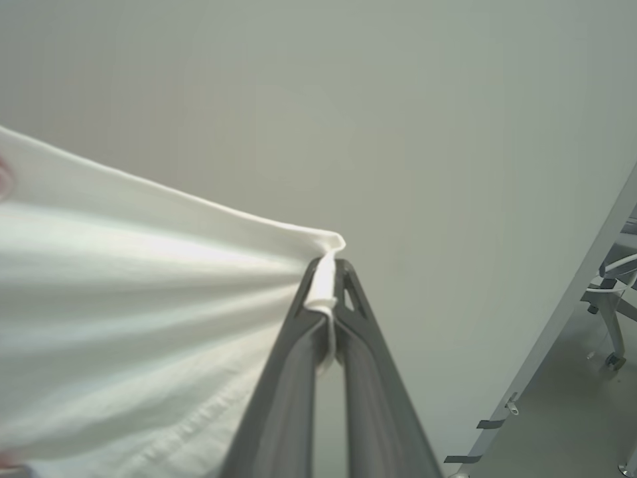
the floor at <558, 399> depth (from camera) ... 110.9 cm.
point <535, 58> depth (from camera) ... 27.9 cm.
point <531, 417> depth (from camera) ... 102.9 cm.
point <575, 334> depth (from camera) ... 144.4 cm.
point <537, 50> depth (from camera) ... 27.7 cm.
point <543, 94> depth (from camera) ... 28.9 cm.
